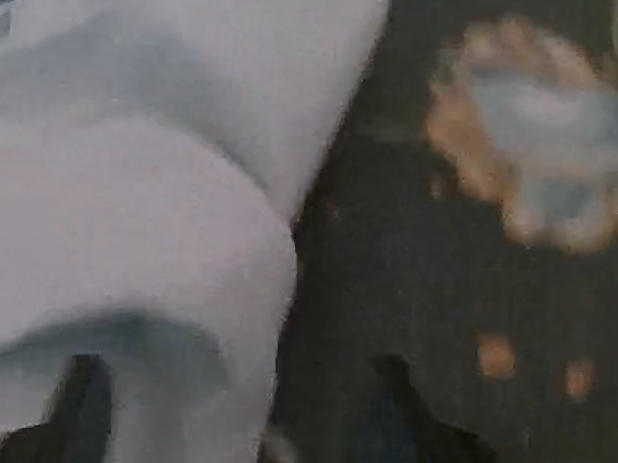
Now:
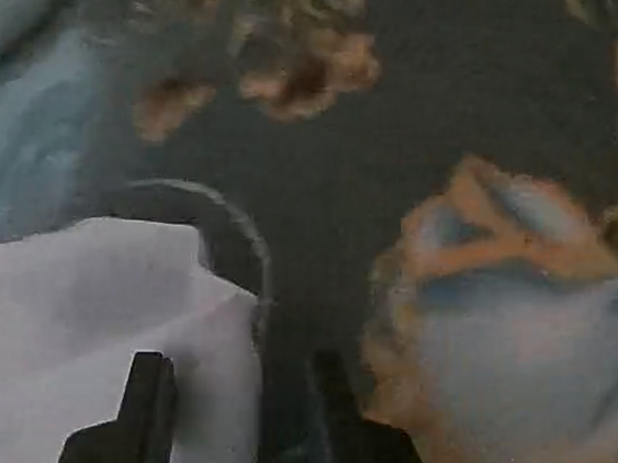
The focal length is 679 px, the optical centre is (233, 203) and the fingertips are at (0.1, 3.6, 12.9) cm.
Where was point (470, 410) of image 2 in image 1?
[504, 130]
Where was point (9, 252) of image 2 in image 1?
out of view
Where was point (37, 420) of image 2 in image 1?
[87, 105]
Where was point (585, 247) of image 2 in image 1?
[583, 73]
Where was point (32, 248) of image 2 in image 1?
out of view
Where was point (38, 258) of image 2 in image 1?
out of view
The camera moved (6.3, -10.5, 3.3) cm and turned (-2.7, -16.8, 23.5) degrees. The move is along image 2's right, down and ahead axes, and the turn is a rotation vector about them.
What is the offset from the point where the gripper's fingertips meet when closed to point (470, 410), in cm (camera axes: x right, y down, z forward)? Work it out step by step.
Match in image 1: (504, 130)
Lens distortion: noticeable, but triangulation still works here
Corrected for the turn = (504, 130) rotated by (2.7, 16.8, -23.5) degrees = (699, -84)
Shift in y = -84 - 410 = -494 px
Pixels from centre = -84 - 203 = -287 px
Depth = (focal length * move down - pixels from centre * move ahead) / shift = (679 * (-10.5) - (-287) * 3.3) / (-494) = (-7129.5 - (-947.1)) / (-494) = -6182.4 / (-494) = 12.5 cm
Right of the camera: about 4.7 cm
Down from the camera: about 4.1 cm
Offset = (right, down, depth) - fingertips = (4.7, 4.1, 12.5) - (0.1, 3.6, 12.9) = (4.6, 0.5, -0.4) cm
Is that point where the fingertips would close? maybe
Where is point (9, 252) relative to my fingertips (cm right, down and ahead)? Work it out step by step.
Match in image 1: out of view, so can't triangulate
Estimated depth: about 20.0 cm
Right of the camera: about -6.9 cm
Down from the camera: about 1.5 cm
Offset = (right, down, depth) - fingertips = (-6.9, 1.5, 20.0) - (0.1, 3.6, 12.9) = (-7.0, -2.1, 7.1) cm
Is that point where the fingertips would close? no
